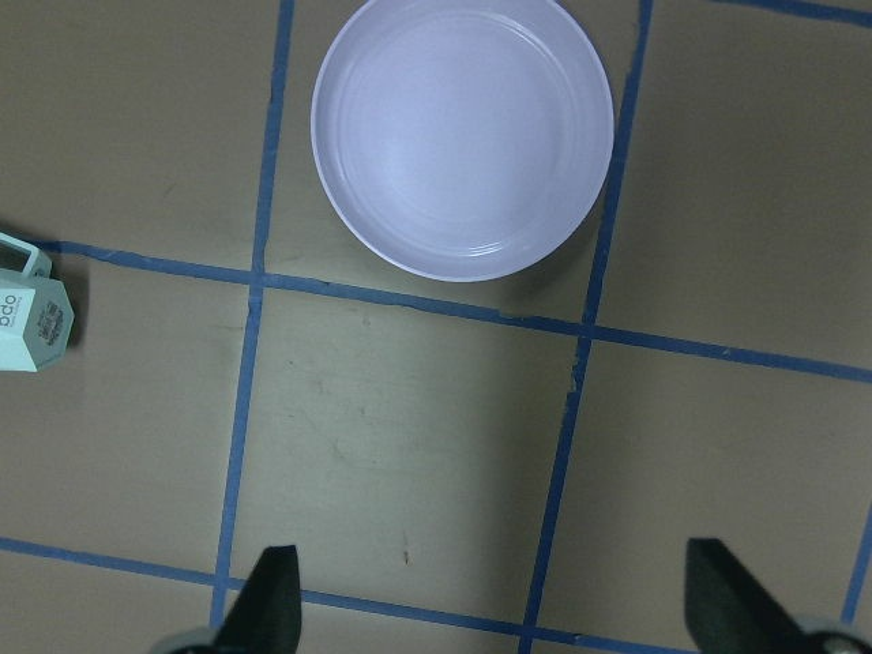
Would you say the plate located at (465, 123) is less than 0.1 m from the gripper's fingertips? True or false? false
